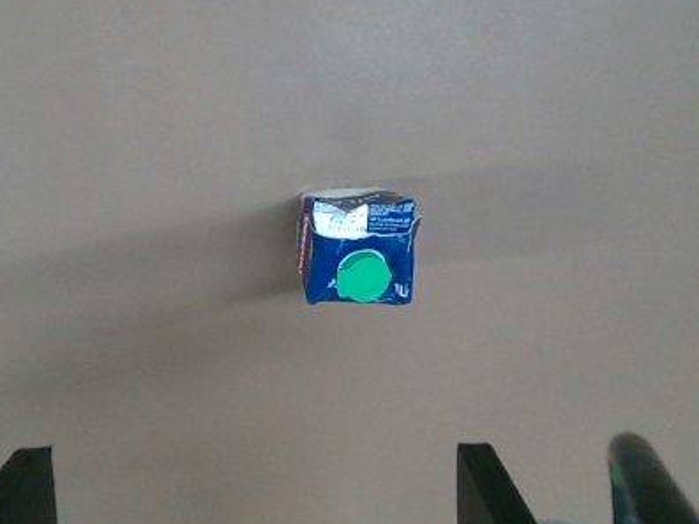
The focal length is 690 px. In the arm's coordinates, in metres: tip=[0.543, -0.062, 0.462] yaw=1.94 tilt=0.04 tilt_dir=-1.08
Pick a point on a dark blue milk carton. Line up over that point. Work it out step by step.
Dark blue milk carton: pixel (357, 232)
Where the gripper would land: (304, 211)
Offset right in the image ≈ 0.038 m
Offset up in the image ≈ 0.012 m (as if seen from straight overhead; perspective puts the point's pixel below the landing spot)
Image right, in the arm's axes = (cos(yaw), sin(yaw)) = (cos(1.94), sin(1.94)) = (-0.361, 0.933)
Image up, in the arm's axes = (-sin(yaw), cos(yaw)) = (-0.933, -0.361)
Move = offset right × image right + offset up × image up = 0.038 × (-0.361, 0.933) + 0.012 × (-0.933, -0.361) = (-0.025, 0.031) m
New position = tip + move = (0.543, -0.062) + (-0.025, 0.031) = (0.518, -0.031) m
Distance to move = √((-0.025)² + 0.031²) = 0.040 m
Lined up already (within 0.02 m)? 0.040 ≥ 0.02, so no
